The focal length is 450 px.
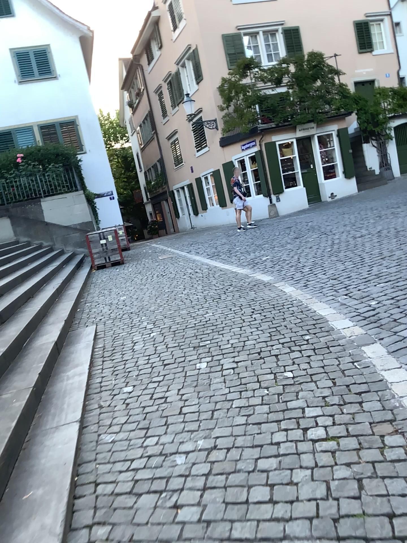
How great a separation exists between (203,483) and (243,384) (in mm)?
1031

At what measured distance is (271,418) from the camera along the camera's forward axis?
250cm

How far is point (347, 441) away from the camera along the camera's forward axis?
7.06 feet

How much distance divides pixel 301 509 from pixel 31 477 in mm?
1355

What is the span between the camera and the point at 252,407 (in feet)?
8.75

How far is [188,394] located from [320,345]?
1.10 m

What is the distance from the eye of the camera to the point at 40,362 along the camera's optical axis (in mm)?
3861

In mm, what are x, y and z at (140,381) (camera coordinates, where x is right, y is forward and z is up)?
(-472, 3396, -876)

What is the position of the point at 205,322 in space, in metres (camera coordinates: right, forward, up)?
(0.03, 4.63, -0.58)

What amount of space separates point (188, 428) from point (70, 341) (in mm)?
2500

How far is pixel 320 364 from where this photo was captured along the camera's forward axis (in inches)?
121

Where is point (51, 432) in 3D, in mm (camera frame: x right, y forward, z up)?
(-924, 2744, -1018)

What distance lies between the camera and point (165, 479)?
2.14m

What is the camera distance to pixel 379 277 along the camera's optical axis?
15.8 ft

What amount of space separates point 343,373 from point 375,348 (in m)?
0.45

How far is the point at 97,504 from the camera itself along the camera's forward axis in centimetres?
205

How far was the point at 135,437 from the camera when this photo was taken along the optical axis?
2.58m
